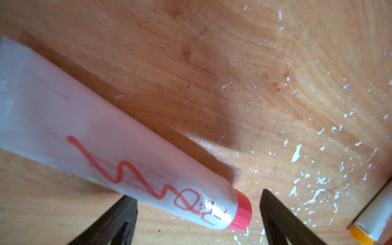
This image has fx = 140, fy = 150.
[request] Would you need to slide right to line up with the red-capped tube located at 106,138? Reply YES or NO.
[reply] NO
